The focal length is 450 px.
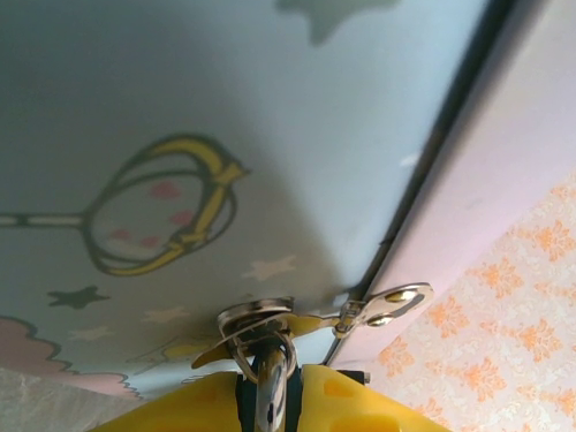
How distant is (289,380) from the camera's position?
79mm

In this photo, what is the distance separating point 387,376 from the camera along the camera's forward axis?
635mm

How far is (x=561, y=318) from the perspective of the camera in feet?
2.107

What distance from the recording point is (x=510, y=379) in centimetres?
62.8

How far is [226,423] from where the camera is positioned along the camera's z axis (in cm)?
6.9

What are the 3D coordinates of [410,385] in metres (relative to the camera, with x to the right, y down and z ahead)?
(0.170, 0.236, 0.631)

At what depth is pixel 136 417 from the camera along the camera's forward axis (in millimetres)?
68

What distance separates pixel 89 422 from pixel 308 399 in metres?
0.208

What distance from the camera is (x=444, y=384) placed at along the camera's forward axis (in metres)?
0.631

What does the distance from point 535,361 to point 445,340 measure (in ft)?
0.398

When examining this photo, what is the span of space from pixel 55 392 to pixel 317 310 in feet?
0.559

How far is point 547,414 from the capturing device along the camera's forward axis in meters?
0.616

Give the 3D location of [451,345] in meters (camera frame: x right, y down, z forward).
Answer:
(0.228, 0.181, 0.642)

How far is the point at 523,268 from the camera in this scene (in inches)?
25.97

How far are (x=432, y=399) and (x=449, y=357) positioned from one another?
0.062 m

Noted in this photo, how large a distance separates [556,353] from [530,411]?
88mm

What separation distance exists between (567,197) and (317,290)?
724 millimetres

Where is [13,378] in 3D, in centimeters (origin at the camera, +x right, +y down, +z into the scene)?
(-10.4, 6.2, 16.3)
